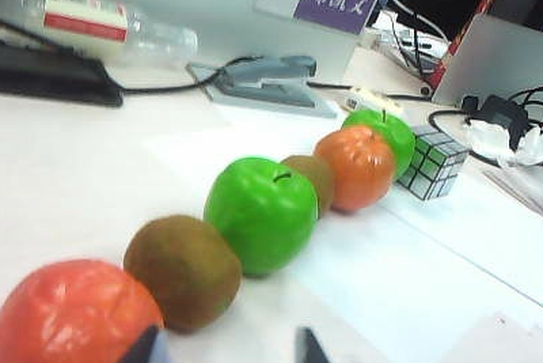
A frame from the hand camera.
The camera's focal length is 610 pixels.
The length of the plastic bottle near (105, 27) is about 19.7 centimetres.
